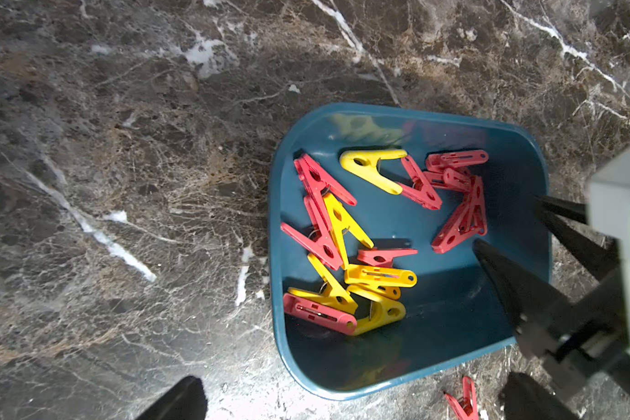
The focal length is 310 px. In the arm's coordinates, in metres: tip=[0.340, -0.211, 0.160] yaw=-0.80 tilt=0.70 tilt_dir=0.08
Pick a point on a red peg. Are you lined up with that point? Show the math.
Red peg: at (377, 258)
Spot straight below the gripper: (282, 322)
Offset right in the image ≈ 0.095 m
Offset up in the image ≈ 0.023 m
Image right, in the arm's axes = (cos(yaw), sin(yaw)) = (cos(-0.80), sin(-0.80)) = (0.697, -0.717)
Image up, in the arm's axes = (-sin(yaw), cos(yaw)) = (0.717, 0.697)
Move = offset right × image right + offset up × image up = 0.095 × (0.697, -0.717) + 0.023 × (0.717, 0.697) = (0.083, -0.052) m
Target = tip + move = (0.340, -0.211) + (0.083, -0.052) = (0.423, -0.263) m
Length of the move = √(0.083² + (-0.052)²) = 0.098 m
Lined up (within 0.02 m)? 0.098 ≥ 0.02, so no
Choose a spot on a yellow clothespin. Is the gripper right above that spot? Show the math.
Yellow clothespin: at (359, 162)
Spot straight below the gripper: (282, 322)
Offset right in the image ≈ 0.077 m
Offset up in the image ≈ 0.097 m
Image right, in the arm's axes = (cos(yaw), sin(yaw)) = (cos(-0.80), sin(-0.80)) = (0.697, -0.717)
Image up, in the arm's axes = (-sin(yaw), cos(yaw)) = (0.717, 0.697)
Move = offset right × image right + offset up × image up = 0.077 × (0.697, -0.717) + 0.097 × (0.717, 0.697) = (0.123, 0.012) m
Target = tip + move = (0.340, -0.211) + (0.123, 0.012) = (0.463, -0.199) m
Length of the move = √(0.123² + 0.012²) = 0.124 m
Lined up (within 0.02 m)? 0.124 ≥ 0.02, so no
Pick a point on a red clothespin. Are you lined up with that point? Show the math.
Red clothespin: at (463, 406)
Spot straight below the gripper: (282, 322)
Offset right in the image ≈ 0.198 m
Offset up in the image ≈ -0.119 m
Image right, in the arm's axes = (cos(yaw), sin(yaw)) = (cos(-0.80), sin(-0.80)) = (0.697, -0.717)
Image up, in the arm's axes = (-sin(yaw), cos(yaw)) = (0.717, 0.697)
Move = offset right × image right + offset up × image up = 0.198 × (0.697, -0.717) + (-0.119) × (0.717, 0.697) = (0.053, -0.225) m
Target = tip + move = (0.340, -0.211) + (0.053, -0.225) = (0.393, -0.436) m
Length of the move = √(0.053² + (-0.225)²) = 0.231 m
Lined up (within 0.02 m)? 0.231 ≥ 0.02, so no
